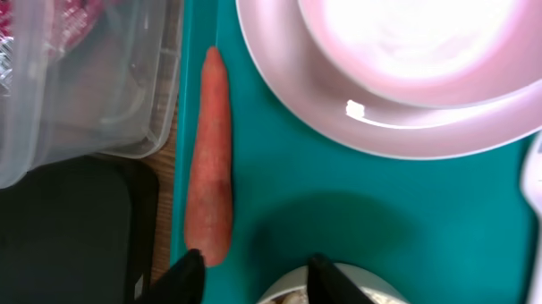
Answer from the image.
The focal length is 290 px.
Figure out whether the teal tray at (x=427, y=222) lies left or right of the hand. -> Right
How far is it from the fingertips to the carrot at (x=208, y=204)? Answer in m. -> 0.075 meters
Would a 0.2 meters advance of the TCP along its approach vector fall short of the teal tray? Answer yes or no. -> No
